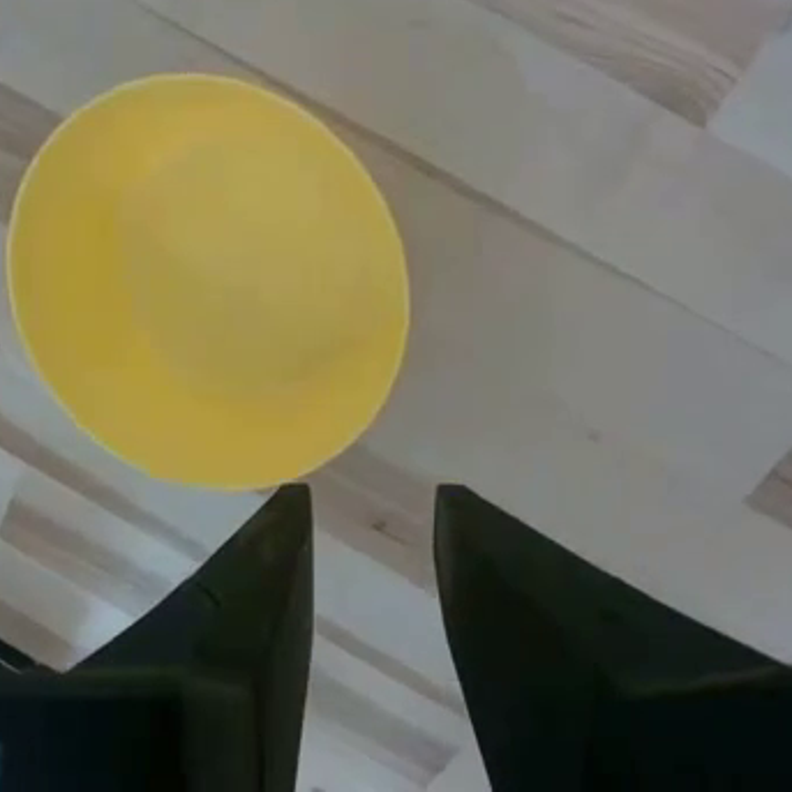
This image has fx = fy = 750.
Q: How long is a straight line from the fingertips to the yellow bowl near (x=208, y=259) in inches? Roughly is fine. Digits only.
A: 6
